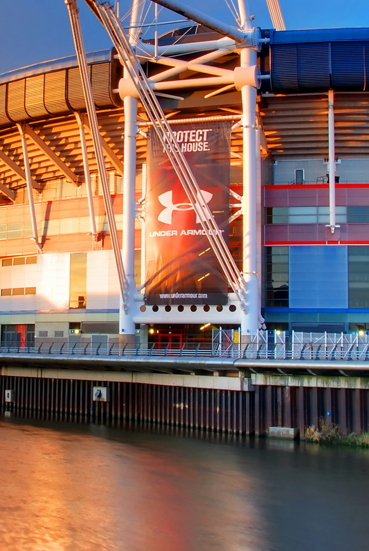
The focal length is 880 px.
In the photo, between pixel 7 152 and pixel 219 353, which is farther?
pixel 7 152

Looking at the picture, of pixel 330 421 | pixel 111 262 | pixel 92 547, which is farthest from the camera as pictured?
pixel 111 262

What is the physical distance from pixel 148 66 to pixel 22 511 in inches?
1096

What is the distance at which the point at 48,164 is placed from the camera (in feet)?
180

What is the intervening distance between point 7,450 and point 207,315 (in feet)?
38.2

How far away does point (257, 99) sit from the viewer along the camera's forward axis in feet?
140

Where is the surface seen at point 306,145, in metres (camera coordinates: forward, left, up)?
(47.12, -6.47, 6.94)

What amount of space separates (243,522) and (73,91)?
101ft

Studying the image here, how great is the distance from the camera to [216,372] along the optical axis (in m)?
39.1

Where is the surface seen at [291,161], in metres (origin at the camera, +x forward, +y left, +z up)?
(48.14, -5.76, 6.20)

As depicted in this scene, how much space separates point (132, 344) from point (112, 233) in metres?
5.31

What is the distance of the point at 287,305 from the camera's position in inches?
1804

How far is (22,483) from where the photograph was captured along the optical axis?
1058 inches

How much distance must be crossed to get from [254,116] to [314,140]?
6.59 metres

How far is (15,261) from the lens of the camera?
56794mm

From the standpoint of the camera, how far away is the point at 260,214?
4264 centimetres

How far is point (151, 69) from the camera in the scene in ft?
148

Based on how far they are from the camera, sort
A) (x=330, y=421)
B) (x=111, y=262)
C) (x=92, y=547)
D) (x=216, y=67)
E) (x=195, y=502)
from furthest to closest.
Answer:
1. (x=111, y=262)
2. (x=216, y=67)
3. (x=330, y=421)
4. (x=195, y=502)
5. (x=92, y=547)

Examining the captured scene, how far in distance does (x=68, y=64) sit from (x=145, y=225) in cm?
1164

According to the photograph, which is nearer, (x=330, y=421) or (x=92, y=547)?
(x=92, y=547)

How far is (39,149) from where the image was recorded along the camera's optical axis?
53.3 metres

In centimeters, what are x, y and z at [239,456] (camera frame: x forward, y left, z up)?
(3197, -184, -619)

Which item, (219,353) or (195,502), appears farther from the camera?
(219,353)
